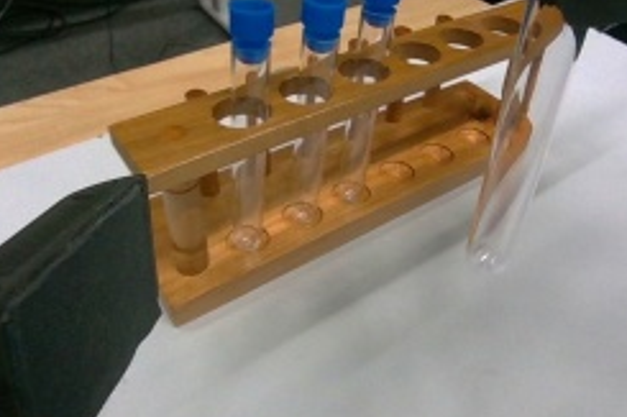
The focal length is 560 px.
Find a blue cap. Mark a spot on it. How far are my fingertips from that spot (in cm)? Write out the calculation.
Where the fingertips would meet: pixel (398, 219), depth ≈ 11.4 cm
Blue cap: pixel (249, 8), depth ≈ 19.4 cm
Ahead = object depth - fingertip depth = 19.4 - 11.4 = 8.0 cm
Right of the fingertips ≈ -4.5 cm
Down from the fingertips ≈ -6.8 cm
Straight-line distance = √(ahead² + right² + down²) = √(8.0² + (-4.5)² + (-6.8)²) = 11.4 cm
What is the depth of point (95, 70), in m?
1.556
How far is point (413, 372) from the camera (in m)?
0.230
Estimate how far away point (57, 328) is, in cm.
6.6
